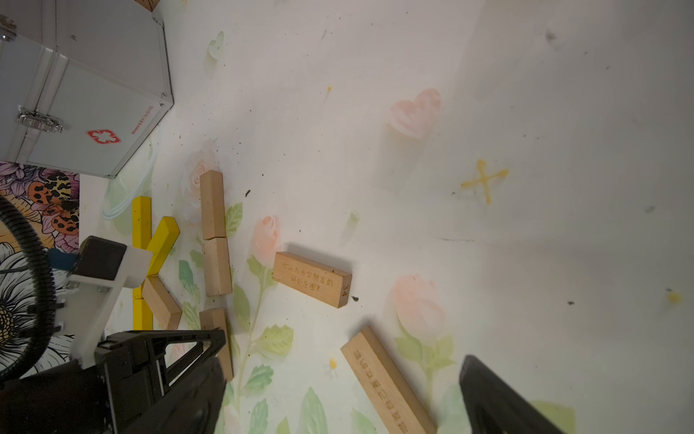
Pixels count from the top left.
Q: Please determine how far apart the yellow bar seen at (142, 225) and point (433, 233) are. In m, please.
A: 0.434 meters
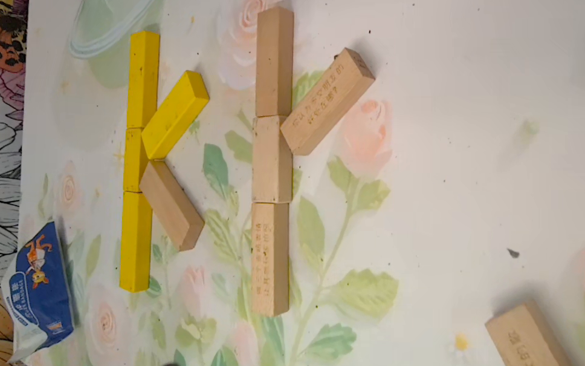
Q: Please determine how far apart point (113, 99) and point (376, 9) are. In m, please.
A: 0.363 meters
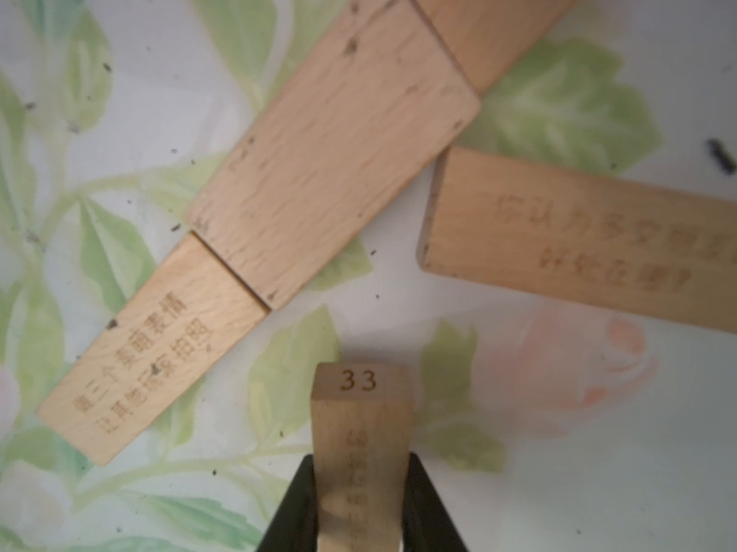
Q: Please determine how far apart point (178, 352) and the three-block stem seen at (331, 162) are. In m, please.
A: 0.058 meters
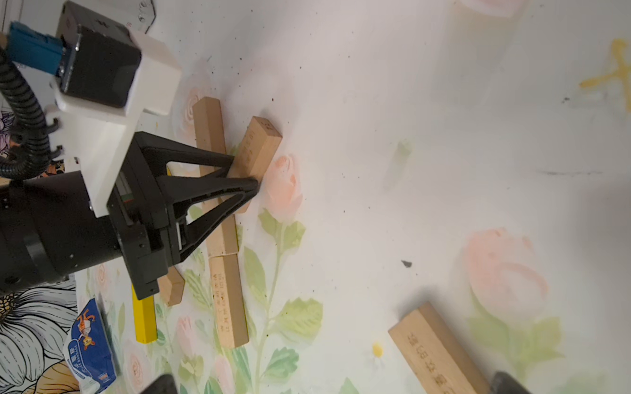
Q: Please determine how far apart the loose wooden block seen at (441, 370) and point (80, 305) are. In m, please.
A: 0.743 meters
